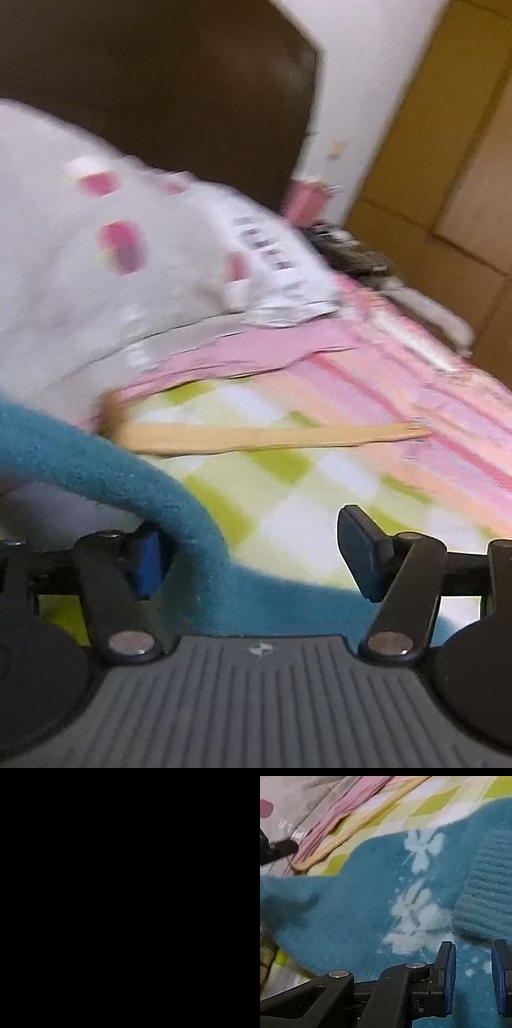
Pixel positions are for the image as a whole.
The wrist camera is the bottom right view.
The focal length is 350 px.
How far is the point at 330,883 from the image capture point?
0.366m

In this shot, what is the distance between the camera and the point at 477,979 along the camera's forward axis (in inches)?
7.01

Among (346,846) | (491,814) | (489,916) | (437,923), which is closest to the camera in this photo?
(489,916)

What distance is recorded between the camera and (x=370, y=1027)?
6.9 cm

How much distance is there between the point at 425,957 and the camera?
0.698ft

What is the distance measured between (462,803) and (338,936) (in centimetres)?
18.6

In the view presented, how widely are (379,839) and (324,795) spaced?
26.6 centimetres

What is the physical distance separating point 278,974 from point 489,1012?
11.03 inches

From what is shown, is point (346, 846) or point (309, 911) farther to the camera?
point (346, 846)

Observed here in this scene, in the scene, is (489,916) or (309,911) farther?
(309,911)

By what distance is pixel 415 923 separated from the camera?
0.772ft

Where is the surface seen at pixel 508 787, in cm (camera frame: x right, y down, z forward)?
(12.0, -11.5, 32.4)

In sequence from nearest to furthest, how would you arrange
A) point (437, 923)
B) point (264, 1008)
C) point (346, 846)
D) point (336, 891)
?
point (264, 1008), point (437, 923), point (336, 891), point (346, 846)

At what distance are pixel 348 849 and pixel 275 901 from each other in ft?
0.444

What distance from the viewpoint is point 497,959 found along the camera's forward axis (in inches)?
4.33

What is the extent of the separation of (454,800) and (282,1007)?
1.121 feet

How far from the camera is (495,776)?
0.359 metres

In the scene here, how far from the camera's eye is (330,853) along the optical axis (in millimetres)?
493

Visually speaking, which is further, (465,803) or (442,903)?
(465,803)

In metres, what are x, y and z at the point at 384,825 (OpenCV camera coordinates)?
(-0.004, -0.098, 0.451)

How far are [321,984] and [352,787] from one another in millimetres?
559

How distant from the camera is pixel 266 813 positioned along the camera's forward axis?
20.45 inches

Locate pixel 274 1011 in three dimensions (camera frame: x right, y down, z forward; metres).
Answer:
(-0.027, 0.025, 0.076)
